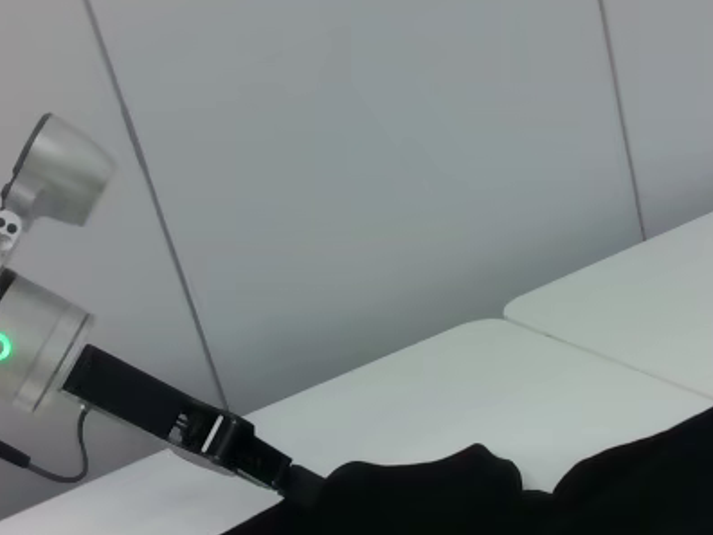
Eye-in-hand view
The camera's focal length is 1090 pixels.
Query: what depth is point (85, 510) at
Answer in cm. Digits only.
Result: 72
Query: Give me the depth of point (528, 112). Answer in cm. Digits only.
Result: 90
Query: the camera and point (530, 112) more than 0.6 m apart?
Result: yep
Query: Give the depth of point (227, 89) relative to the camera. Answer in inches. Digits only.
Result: 33
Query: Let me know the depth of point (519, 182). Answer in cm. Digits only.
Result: 91
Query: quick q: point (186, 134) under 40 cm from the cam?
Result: nope
